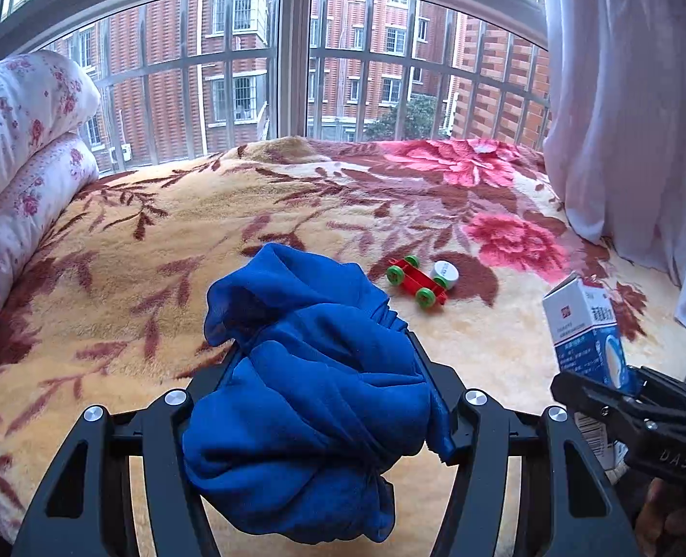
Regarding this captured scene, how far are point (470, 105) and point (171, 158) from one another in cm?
83.9

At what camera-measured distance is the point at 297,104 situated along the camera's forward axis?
52.5 centimetres

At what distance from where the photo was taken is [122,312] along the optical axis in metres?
0.23

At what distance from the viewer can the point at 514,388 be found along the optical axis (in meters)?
0.20

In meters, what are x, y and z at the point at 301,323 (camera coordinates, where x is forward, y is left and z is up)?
(0.089, 0.012, -0.014)

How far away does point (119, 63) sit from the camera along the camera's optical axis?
0.43 meters

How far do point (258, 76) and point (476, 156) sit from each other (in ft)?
1.82

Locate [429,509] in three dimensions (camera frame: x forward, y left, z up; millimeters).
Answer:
(128, -51, -132)

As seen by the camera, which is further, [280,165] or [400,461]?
[280,165]

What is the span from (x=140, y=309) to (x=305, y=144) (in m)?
0.44

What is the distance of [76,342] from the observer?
0.20 m

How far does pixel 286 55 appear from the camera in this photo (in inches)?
17.81

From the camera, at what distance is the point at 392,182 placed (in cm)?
50.4

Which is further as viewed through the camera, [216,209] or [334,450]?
[216,209]

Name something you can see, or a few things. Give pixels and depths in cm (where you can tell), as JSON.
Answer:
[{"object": "bunched blue cloth", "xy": [311, 389], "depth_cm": 6.9}, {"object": "rolled floral quilt", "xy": [0, 170]}, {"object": "small white cap-like cylinder", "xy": [444, 273], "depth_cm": 31.6}, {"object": "flower-patterned plush blanket", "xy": [155, 267], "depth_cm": 27.6}, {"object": "barred window", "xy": [296, 58]}]

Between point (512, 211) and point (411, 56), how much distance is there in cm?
46.9

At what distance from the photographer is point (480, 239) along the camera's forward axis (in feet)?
1.29

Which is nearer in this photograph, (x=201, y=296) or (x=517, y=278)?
(x=201, y=296)
